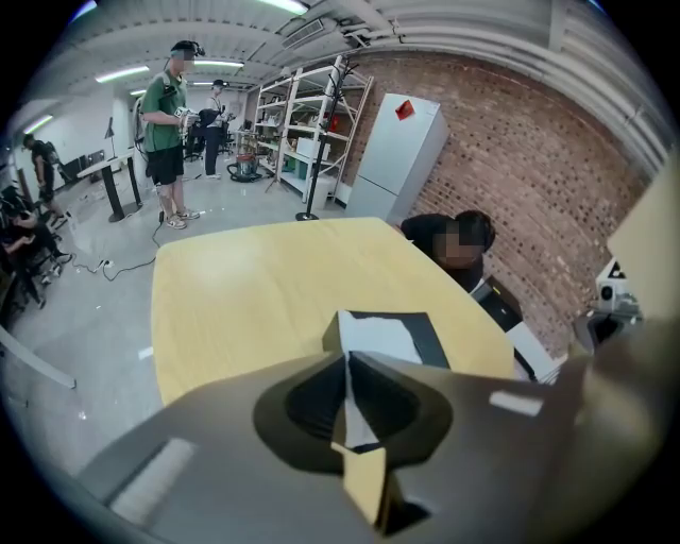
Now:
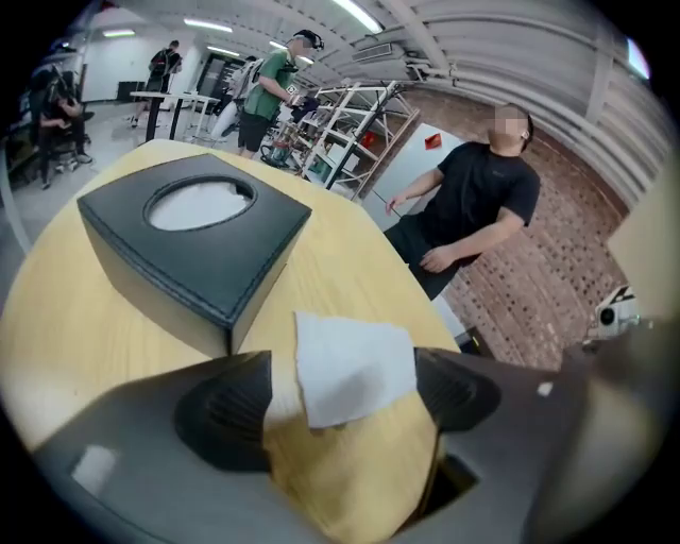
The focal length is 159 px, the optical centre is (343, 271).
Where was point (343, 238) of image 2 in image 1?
[399, 277]
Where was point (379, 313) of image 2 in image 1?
[450, 333]
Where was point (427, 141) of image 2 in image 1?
[398, 112]
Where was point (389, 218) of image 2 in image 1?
[385, 199]
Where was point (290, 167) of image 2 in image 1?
[263, 175]
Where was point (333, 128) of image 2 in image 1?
[291, 122]
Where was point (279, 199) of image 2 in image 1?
[415, 325]
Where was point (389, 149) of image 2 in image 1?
[356, 125]
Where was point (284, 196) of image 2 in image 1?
[412, 318]
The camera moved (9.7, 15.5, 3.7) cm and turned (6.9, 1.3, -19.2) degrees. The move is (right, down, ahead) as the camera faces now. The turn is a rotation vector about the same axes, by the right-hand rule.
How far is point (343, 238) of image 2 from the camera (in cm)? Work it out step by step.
Same point in image 1: (399, 277)
Lens distortion: small
Without the rotation = (399, 277) rotated by (-6.9, -1.3, 19.2) degrees = (388, 314)
Disparity in y = 314 − 238 = 76 px
Pixels from centre = 314 − 271 = 43 px
Depth = (focal length × move down − pixels from centre × move ahead) ÷ disparity = (159 × 15.5 − 43 × 3.7) ÷ 76 = (2464.5 − 159.1) ÷ 76 = 2305.4 ÷ 76 = 30.3 cm
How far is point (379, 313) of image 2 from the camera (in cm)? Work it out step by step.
Same point in image 1: (450, 333)
Lens distortion: too large to triangulate
Depth ≈ 21.4 cm
